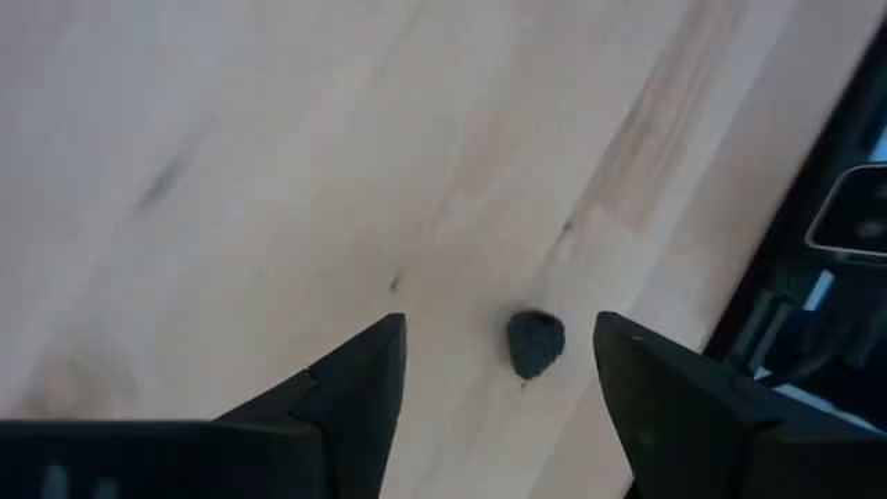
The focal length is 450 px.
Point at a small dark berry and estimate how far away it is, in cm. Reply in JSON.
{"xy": [534, 344], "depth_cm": 18.1}
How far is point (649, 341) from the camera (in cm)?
8.3
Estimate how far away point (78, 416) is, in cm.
15.0
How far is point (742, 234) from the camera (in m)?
0.212
